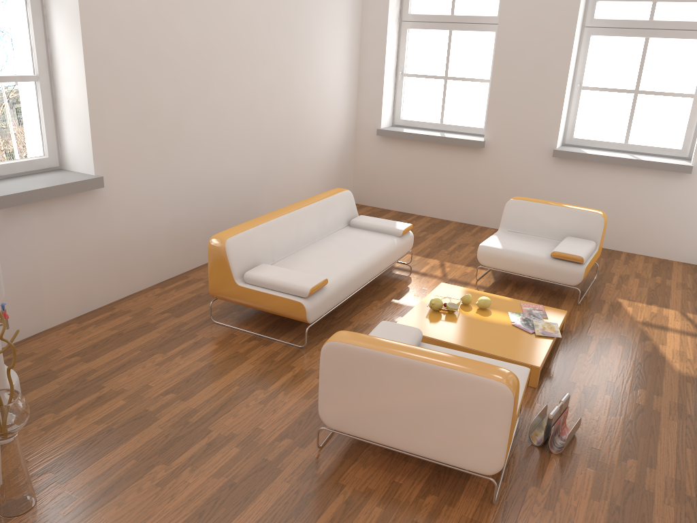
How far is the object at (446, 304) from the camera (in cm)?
445.3
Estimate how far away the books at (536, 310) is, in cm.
450.5
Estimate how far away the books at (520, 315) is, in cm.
437.1
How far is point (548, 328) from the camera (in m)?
4.196
